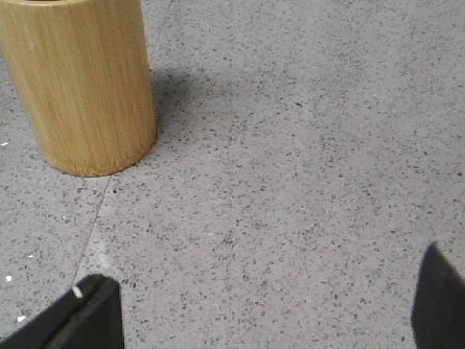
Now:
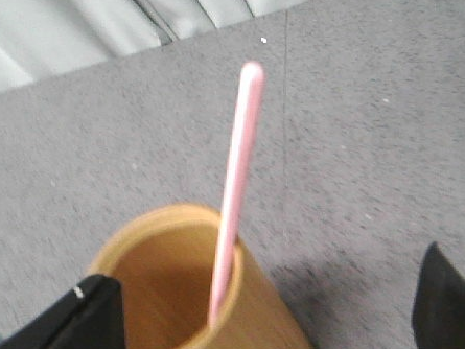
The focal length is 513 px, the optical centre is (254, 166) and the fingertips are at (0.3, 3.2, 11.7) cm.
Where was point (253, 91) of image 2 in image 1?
out of view
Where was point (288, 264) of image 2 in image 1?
[153, 68]
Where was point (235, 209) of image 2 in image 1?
out of view
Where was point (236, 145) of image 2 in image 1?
out of view
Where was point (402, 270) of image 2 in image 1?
[246, 90]
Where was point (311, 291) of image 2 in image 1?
[167, 88]
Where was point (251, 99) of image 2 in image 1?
out of view
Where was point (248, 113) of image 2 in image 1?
out of view
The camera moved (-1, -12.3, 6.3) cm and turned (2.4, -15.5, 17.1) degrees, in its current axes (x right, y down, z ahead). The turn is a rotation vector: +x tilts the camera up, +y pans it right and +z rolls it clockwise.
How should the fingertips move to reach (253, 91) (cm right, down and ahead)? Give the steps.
In image 1: out of view, so can't triangulate
Depth ≈ 17.3 cm
Right of the camera = (x - centre x) × depth / focal length = (253 - 254) × 17.3 / 513 = 0.0 cm
Down from the camera = (y - centre y) × depth / focal length = (91 - 166) × 17.3 / 513 = -2.5 cm
Offset = (right, down, depth) - fingertips = (0.0, -2.5, 17.3) - (0.3, 3.2, 11.7) = (-0.3, -5.7, 5.6) cm
Between the fingers? no
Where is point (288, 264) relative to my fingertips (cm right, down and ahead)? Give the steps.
In image 1: (153, 68)
Lens distortion: small
Without the rotation = (153, 68) rotated by (-2.4, 15.5, -17.1) degrees = (271, 105)
Parallax in y = 105 - 264 = -159 px
Pixels from centre = 105 - 166 = -61 px
Depth = (focal length × move down - pixels from centre × move ahead) / parallax = (513 × (-12.3) - (-61) × 6.3) / (-159) = (-6309.9 - (-384.3)) / (-159) = -5925.6 / (-159) = 37.3 cm
Right of the camera = (x - centre x) × depth / focal length = (288 - 254) × 37.3 / 513 = 2.5 cm
Down from the camera = (y - centre y) × depth / focal length = (264 - 166) × 37.3 / 513 = 7.1 cm
Offset = (right, down, depth) - fingertips = (2.5, 7.1, 37.3) - (0.3, 3.2, 11.7) = (2.2, 3.9, 25.6) cm
Between the fingers? no
